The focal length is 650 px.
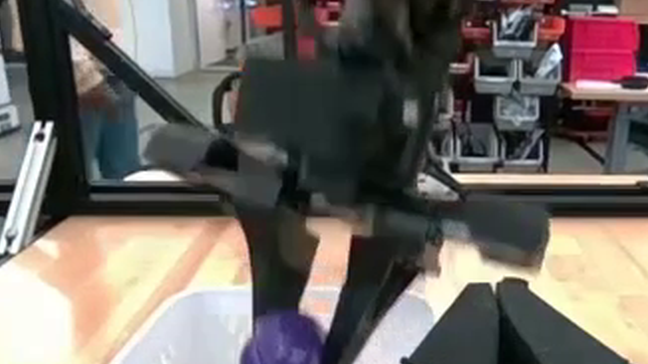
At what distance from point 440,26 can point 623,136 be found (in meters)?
2.765

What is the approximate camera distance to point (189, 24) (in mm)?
5033

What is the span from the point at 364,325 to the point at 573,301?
31.8 centimetres

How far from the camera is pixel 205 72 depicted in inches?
200.80

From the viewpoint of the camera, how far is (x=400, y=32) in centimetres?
25.0

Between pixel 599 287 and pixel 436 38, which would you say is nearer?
pixel 436 38

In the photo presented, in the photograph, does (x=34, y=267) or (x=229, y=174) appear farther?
(x=34, y=267)

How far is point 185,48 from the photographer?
5.055 metres

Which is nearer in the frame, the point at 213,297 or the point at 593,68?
the point at 213,297

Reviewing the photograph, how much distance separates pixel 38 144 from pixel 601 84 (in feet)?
6.672

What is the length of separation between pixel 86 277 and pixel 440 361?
0.580 meters

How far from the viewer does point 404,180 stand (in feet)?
0.886

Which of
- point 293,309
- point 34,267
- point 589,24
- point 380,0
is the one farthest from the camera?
point 589,24

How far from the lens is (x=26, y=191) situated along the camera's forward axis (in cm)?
69.7

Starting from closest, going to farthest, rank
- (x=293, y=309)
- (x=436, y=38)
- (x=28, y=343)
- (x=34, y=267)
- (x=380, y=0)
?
(x=380, y=0) → (x=436, y=38) → (x=293, y=309) → (x=28, y=343) → (x=34, y=267)

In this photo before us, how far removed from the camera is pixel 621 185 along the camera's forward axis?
76.7cm

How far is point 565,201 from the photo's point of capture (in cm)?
72.1

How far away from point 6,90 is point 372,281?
4.072 meters

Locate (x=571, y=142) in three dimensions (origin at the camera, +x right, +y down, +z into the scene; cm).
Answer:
(143.9, -23.3, 356.6)

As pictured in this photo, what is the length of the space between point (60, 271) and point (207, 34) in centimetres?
463.6

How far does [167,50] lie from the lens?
5035 mm

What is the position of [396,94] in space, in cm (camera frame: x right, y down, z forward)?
(2.8, -3.3, 24.3)

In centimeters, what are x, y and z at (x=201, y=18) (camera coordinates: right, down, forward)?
(-88.8, -122.0, 503.6)
